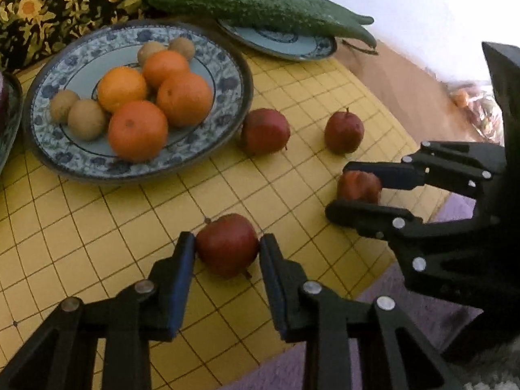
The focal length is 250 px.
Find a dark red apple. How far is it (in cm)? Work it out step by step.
Location: (227, 244)
Opposite edges: (201, 259), (255, 233)
Size in the image = √((255 - 201)² + (259 - 233)²) = 60 px
True size ≈ 2.7 cm
Depth = focal length · true size / size in the image = 250 · 2.7 / 60 = 11.2 cm
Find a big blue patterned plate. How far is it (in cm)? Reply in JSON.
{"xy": [80, 65], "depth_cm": 17.5}
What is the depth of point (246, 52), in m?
0.220
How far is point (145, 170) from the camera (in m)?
0.134
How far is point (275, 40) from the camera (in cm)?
23.4
